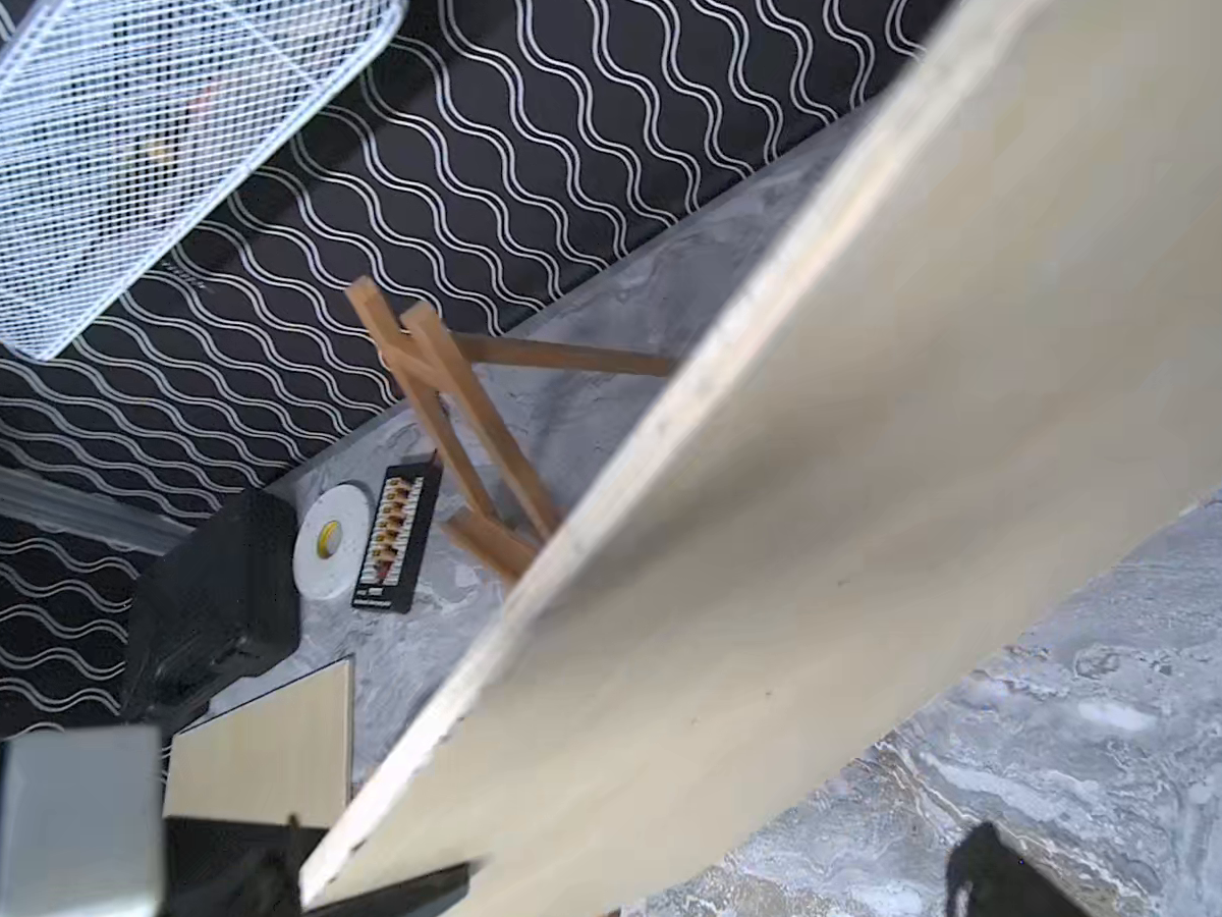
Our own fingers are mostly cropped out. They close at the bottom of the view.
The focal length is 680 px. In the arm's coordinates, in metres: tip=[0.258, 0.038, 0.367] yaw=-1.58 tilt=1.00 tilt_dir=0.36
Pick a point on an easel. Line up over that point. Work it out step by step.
Easel: at (433, 354)
Where the gripper would land: (961, 861)
Offset right in the picture ≈ -0.196 m
Offset up in the picture ≈ 0.231 m
Picture right, in the arm's axes = (cos(yaw), sin(yaw)) = (cos(-1.58), sin(-1.58)) = (-0.009, -1.000)
Picture up, in the arm's axes = (-sin(yaw), cos(yaw)) = (1.000, -0.009)
Move = offset right × picture right + offset up × picture up = -0.196 × (-0.009, -1.000) + 0.231 × (1.000, -0.009) = (0.233, 0.194) m
Goal = tip + move = (0.258, 0.038) + (0.233, 0.194) = (0.491, 0.232) m
Distance to move = √(0.233² + 0.194²) = 0.303 m
Lined up to begin with (within 0.02 m)? 0.303 ≥ 0.02, so no
